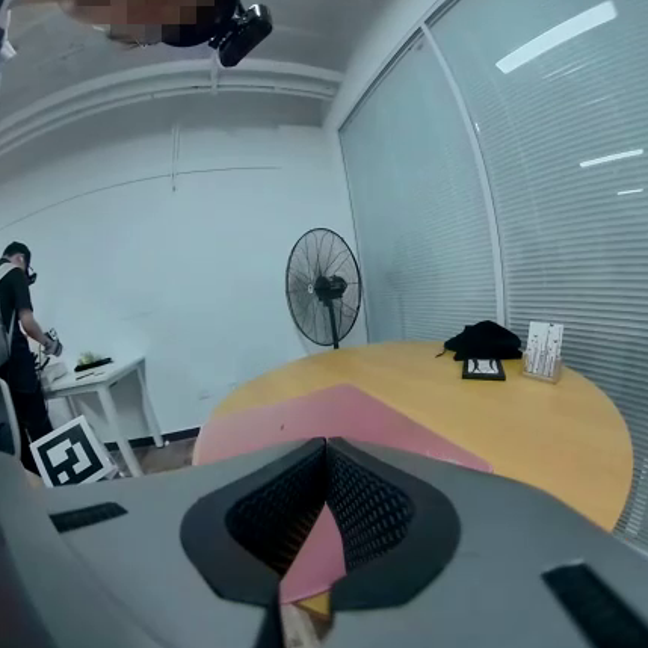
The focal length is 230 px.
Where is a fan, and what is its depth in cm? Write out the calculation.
Pixel: (324, 284)
Edges: (287, 288), (360, 288)
Span in the image = 360 - 287 = 73 px
Real span ≈ 47.8 cm
Depth = focal length × real span / span in the image = 230 × 47.8 / 73 = 150.6 cm
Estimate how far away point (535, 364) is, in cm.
45.2
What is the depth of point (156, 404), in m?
1.394
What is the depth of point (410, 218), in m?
1.115
